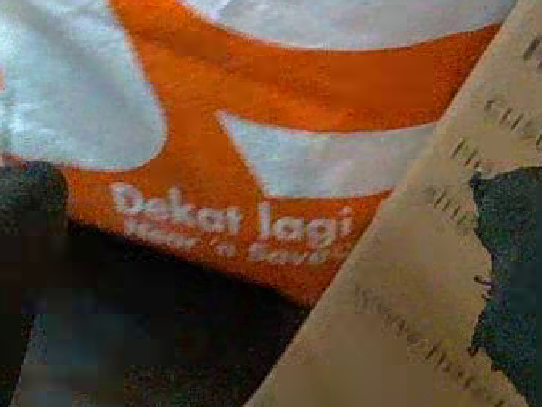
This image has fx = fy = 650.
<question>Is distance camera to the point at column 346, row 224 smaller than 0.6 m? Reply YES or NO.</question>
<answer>YES</answer>
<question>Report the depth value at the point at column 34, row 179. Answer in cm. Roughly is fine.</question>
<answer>9</answer>
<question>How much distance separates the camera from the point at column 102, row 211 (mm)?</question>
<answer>291</answer>
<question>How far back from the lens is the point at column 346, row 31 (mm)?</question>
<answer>198</answer>
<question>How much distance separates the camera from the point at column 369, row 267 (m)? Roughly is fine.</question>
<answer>0.21</answer>
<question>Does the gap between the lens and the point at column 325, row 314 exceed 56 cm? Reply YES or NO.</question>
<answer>NO</answer>
